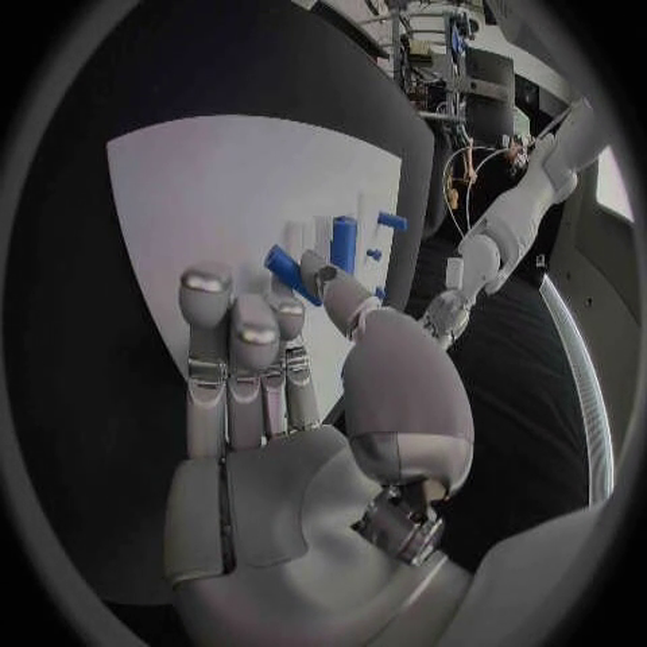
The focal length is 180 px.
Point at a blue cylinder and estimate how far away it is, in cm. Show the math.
Location: (344, 228)
Endpoints: (330, 243), (355, 245)
Span in pixels = sqrt((355 - 330)^2 + (245 - 243)^2) = 25 px
Physical span ≈ 2.3 cm
Distance = focal length * physical span / span in pixels = 180 * 2.3 / 25 = 16.6 cm
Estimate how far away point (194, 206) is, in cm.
8.3
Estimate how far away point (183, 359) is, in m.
0.107
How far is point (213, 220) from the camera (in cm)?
9.5
